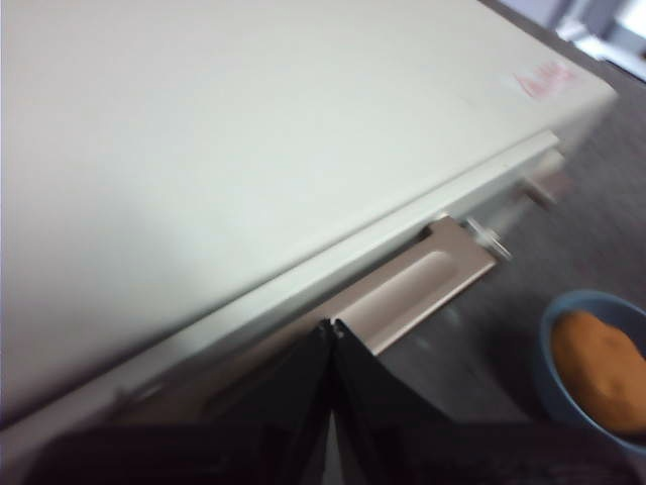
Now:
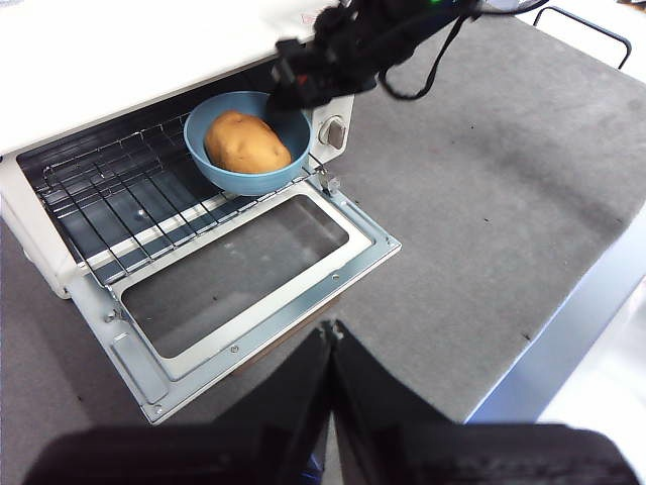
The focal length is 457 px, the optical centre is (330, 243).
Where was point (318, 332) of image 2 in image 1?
on the gripper
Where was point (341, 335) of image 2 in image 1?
on the gripper
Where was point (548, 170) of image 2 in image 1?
out of view
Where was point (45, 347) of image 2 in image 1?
out of view
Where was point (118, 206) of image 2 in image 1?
hidden
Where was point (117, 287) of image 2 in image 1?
out of view
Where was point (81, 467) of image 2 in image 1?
on the gripper
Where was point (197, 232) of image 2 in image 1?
hidden
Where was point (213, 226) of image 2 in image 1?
hidden
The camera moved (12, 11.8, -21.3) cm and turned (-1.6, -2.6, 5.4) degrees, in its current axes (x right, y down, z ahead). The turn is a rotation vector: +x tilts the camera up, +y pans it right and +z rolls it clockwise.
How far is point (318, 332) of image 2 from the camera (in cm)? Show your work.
Match in image 1: it moves with the camera, so can't triangulate
Depth ≈ 11.9 cm
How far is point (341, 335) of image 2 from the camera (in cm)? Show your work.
Match in image 1: it moves with the camera, so can't triangulate
Depth ≈ 11.7 cm
